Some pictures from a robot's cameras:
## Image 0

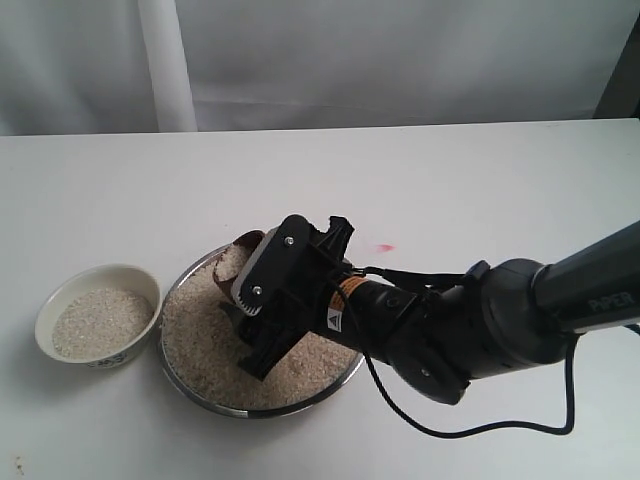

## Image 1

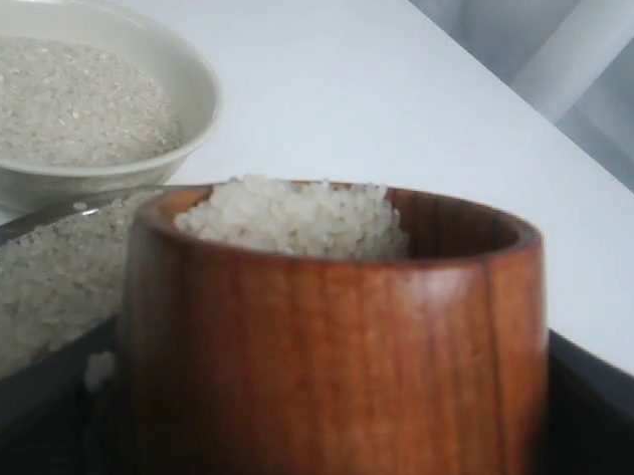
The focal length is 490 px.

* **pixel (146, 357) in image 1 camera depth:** 7.4 cm
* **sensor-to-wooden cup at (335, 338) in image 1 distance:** 6.3 cm
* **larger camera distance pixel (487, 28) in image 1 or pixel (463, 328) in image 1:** pixel (487, 28) in image 1
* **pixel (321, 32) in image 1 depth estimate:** 43.4 cm
